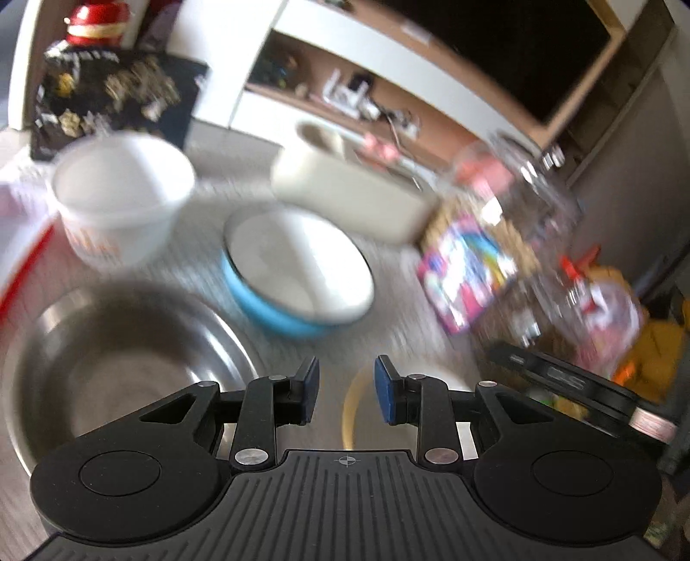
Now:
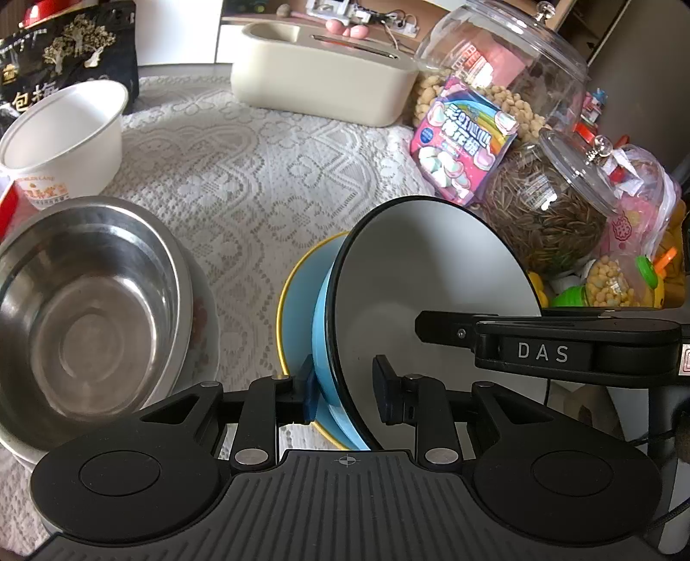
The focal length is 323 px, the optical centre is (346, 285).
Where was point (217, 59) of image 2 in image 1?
[232, 124]
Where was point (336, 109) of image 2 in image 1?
[360, 225]
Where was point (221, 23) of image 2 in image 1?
[244, 88]
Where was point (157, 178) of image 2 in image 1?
[202, 261]
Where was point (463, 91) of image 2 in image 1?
[474, 229]
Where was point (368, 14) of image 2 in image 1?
[377, 110]
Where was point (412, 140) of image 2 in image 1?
[421, 264]
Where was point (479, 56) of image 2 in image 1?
[488, 190]
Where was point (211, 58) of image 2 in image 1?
[226, 121]
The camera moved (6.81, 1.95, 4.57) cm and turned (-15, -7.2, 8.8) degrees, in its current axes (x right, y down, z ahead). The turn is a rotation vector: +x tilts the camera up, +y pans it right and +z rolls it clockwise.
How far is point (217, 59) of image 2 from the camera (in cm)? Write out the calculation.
Same point in image 1: (232, 124)
Lens distortion: too large to triangulate
Estimated depth ~ 119.0 cm
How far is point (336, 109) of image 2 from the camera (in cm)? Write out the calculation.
Same point in image 1: (360, 225)
Lens distortion: too large to triangulate
Estimated depth ~ 38.2 cm
